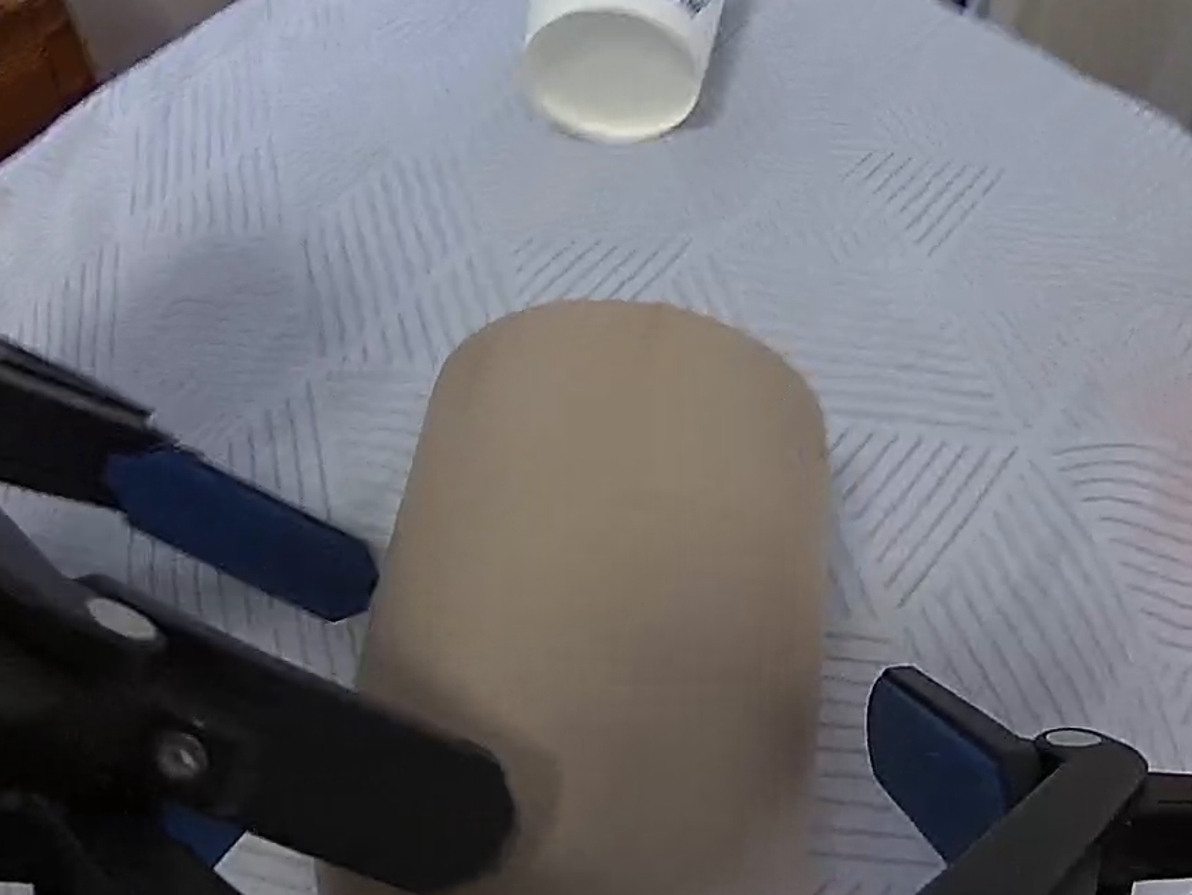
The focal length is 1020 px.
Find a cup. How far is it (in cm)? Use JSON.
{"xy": [609, 595], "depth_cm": 12.2}
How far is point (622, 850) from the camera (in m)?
0.107
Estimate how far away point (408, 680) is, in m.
0.123
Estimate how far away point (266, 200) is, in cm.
29.9
